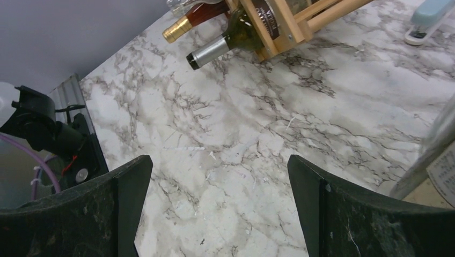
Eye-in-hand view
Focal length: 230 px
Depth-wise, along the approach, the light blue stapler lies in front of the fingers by 9.3 inches.
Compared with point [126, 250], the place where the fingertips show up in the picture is higher.
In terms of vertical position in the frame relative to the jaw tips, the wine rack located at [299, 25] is further up.
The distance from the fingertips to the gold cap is 16.3 inches.
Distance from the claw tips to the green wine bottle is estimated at 10.8 inches.
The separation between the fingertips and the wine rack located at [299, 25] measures 6.1 inches.
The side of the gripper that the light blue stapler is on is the right.
